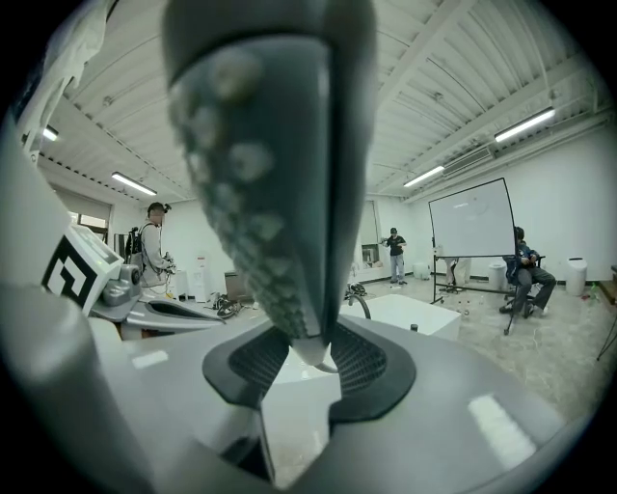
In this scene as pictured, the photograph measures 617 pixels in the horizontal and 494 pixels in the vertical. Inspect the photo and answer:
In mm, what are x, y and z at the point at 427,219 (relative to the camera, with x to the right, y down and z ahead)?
(3445, -758, 3655)

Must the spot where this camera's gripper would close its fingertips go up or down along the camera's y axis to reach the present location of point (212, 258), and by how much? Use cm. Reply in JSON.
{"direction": "down", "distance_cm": 26.9}

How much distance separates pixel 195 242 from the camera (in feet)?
10.21

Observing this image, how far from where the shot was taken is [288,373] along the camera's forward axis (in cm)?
50.3

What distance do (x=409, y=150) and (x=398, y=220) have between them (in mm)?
2409

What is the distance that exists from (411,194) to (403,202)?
36.9 cm

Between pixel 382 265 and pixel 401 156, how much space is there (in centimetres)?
288.4

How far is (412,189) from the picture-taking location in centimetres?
393.2

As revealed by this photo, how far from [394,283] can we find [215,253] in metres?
4.64

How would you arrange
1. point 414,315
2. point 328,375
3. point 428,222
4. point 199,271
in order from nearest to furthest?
point 328,375
point 414,315
point 199,271
point 428,222

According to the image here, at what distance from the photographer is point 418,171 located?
2771mm

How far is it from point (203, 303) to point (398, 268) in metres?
4.81

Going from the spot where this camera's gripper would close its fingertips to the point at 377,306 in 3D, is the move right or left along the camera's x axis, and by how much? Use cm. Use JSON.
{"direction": "right", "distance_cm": 62.1}

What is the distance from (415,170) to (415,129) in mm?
1114

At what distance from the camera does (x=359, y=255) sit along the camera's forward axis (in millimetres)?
3924

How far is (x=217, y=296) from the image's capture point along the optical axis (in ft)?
9.46

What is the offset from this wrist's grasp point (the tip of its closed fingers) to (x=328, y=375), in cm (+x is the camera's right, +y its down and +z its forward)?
(7.4, 47.7, 36.7)

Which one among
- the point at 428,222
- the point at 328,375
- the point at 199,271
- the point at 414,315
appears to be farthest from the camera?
the point at 428,222

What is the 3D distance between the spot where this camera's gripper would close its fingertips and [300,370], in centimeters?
64.5

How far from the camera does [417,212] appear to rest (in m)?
3.98

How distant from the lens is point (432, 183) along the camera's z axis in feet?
10.13

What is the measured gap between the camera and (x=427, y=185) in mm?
3282

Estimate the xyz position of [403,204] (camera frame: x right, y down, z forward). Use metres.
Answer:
(3.027, -1.350, 4.278)

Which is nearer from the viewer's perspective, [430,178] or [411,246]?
[430,178]

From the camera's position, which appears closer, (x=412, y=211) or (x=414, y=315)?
(x=414, y=315)

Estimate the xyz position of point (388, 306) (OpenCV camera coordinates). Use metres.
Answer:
(0.731, 0.589, 1.250)

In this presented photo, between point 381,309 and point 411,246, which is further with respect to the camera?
point 411,246
